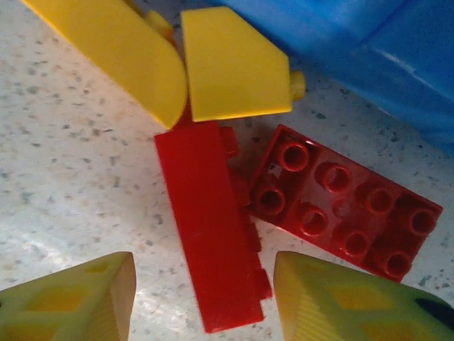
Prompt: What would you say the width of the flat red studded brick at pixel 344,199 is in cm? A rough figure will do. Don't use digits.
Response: three centimetres

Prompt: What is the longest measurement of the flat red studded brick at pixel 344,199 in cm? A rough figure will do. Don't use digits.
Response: six centimetres

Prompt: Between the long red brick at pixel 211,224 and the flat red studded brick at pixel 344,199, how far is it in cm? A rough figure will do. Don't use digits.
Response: five centimetres

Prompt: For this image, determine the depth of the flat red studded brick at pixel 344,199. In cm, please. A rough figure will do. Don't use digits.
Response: ten centimetres

